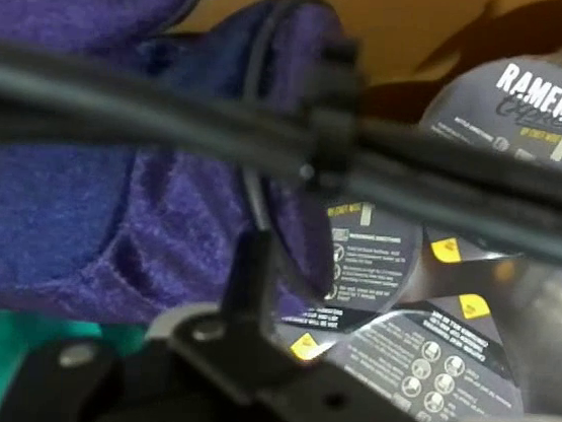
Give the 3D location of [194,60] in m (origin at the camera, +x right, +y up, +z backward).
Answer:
(-0.024, 0.042, -0.209)

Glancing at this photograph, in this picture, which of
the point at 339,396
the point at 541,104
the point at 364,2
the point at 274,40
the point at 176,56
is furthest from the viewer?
the point at 364,2

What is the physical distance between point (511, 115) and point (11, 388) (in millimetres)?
302

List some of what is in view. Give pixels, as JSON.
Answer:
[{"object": "cable", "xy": [548, 217]}]

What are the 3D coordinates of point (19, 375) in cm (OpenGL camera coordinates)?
(-3.7, -2.3, -11.0)

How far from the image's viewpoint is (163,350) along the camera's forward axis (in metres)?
0.122

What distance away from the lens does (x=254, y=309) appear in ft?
0.422

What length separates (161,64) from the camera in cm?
22.7

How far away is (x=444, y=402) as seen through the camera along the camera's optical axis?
13.73 inches

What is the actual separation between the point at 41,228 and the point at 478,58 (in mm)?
335

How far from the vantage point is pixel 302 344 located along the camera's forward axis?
0.373m

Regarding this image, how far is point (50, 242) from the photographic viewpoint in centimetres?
23.2

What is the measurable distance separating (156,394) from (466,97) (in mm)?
291

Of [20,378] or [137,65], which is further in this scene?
[137,65]

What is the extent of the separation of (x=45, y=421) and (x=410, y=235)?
0.284 metres

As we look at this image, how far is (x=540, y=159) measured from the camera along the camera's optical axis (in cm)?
35.0

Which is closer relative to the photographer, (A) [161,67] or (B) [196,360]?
(B) [196,360]

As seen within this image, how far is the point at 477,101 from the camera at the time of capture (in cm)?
36.6
